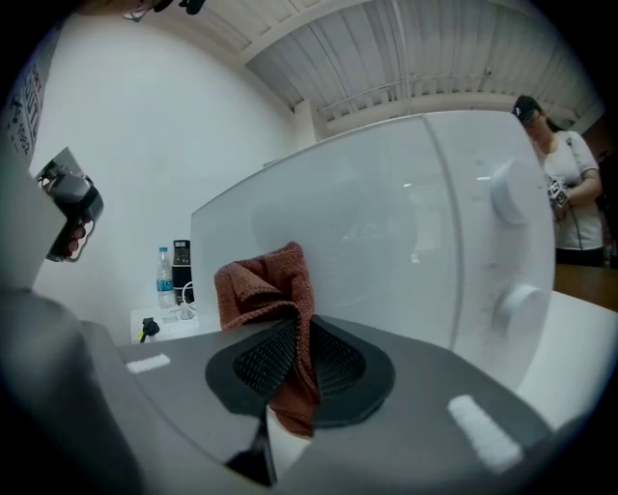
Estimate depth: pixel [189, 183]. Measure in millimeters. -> 561 mm
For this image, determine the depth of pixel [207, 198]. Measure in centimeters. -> 64.0 cm
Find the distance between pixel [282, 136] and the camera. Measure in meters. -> 1.275 m
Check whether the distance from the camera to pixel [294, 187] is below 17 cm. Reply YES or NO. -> YES
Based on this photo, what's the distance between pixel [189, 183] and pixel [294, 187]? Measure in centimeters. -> 75.4 cm
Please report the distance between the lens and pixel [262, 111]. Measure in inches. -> 40.7 in
